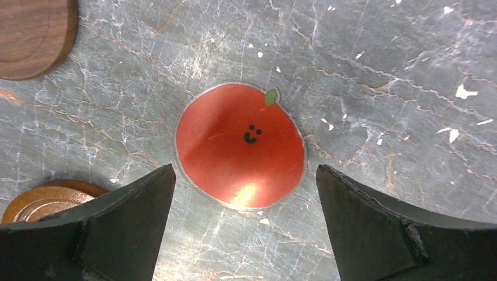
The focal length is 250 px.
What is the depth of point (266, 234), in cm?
18.0
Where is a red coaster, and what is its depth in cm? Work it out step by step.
Position in the image: (240, 147)
Edge pixels: (207, 90), (271, 204)
Size in pixels = sqrt((271 - 207)^2 + (204 - 90)^2) = 131 px
Real size ≈ 8.6 cm
Distance from the camera = focal length * real size / size in pixels = 250 * 8.6 / 131 = 16.4 cm
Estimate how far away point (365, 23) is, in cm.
13.7
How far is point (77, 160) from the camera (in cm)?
17.6
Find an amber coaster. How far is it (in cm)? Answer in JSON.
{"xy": [59, 194], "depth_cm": 17.2}
